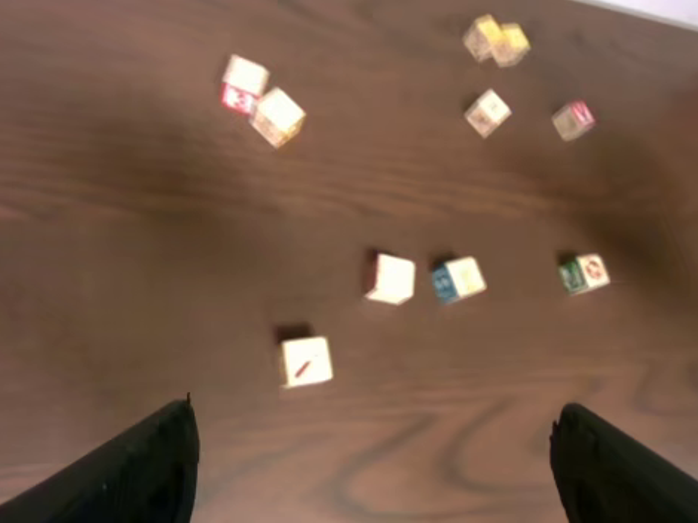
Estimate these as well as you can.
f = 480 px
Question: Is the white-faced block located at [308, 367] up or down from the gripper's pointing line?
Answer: Down.

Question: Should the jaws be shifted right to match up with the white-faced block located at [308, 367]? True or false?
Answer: False.

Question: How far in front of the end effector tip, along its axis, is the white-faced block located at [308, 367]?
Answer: 0.202 metres.

